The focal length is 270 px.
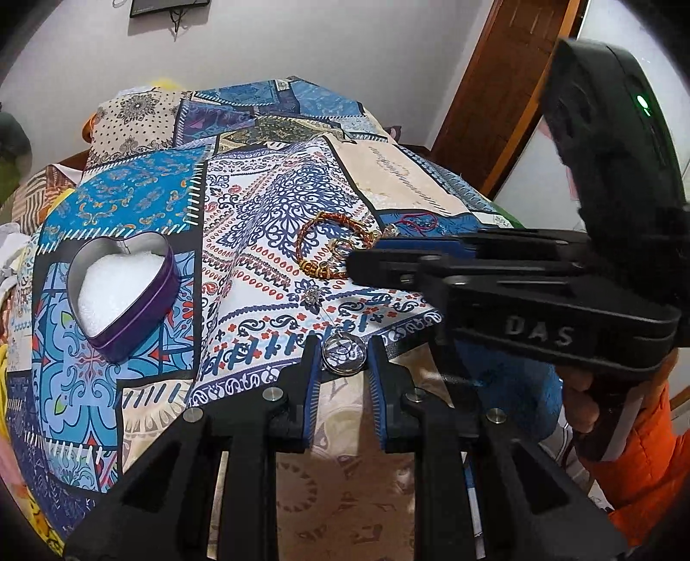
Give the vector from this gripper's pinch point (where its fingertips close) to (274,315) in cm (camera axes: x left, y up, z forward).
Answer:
(3.9, 1.5, 1.0)

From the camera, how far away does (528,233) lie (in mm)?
119

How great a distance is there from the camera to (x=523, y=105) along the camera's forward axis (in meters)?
1.141

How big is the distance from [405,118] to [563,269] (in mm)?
2156

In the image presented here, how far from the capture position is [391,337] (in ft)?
0.427

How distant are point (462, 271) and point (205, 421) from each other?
98mm

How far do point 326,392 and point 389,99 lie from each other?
79.11 inches

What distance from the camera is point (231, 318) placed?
0.136 metres

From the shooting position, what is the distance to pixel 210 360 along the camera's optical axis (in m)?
0.121

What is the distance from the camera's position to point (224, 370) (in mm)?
117

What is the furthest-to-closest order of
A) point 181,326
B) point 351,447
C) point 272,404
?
point 181,326 → point 351,447 → point 272,404

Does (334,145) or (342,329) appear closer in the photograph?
(342,329)

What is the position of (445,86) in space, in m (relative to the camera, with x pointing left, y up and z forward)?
(-0.804, 1.556, 1.622)

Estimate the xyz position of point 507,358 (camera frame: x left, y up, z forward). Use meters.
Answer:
(-0.094, -0.047, 0.128)

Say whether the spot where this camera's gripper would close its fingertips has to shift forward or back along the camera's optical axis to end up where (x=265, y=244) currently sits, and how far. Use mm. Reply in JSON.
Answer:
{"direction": "forward", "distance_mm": 45}

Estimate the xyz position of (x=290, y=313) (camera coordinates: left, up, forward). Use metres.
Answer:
(0.030, -0.019, 0.143)

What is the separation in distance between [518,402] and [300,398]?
0.406 feet

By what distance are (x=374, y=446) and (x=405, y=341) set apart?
0.180ft

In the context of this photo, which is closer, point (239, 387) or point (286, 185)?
point (239, 387)

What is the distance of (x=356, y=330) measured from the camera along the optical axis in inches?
5.23

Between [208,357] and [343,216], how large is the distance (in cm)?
14.2

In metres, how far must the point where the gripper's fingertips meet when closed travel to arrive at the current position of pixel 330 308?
0.026

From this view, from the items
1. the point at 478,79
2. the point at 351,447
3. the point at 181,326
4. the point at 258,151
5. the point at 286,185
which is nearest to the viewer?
the point at 351,447

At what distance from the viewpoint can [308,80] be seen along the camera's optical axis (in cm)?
122.6

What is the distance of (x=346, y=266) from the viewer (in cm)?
13.7

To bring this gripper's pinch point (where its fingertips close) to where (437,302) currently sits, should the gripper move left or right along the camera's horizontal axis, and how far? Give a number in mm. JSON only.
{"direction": "right", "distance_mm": 32}

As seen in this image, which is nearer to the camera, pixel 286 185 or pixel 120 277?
pixel 120 277
